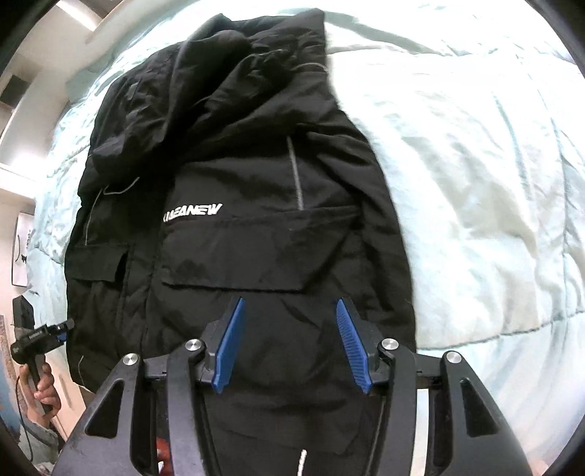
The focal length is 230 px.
[INFO] sensor-to-surface at (233,268) distance: 17.1 centimeters
[INFO] the surface at (431,237) to the surface at (233,268) dist: 15.1 centimeters
[INFO] distance from camera to the surface at (199,91): 19.6 centimeters
[INFO] the surface at (431,237) camera distance: 14.0 centimeters
[INFO] est. distance the surface at (332,143) to the surface at (241,400): 21.7 centimeters
[INFO] the surface at (332,143) z distance from camera: 16.3 centimeters
[INFO] estimated depth of the surface at (217,224): 18.2 centimeters
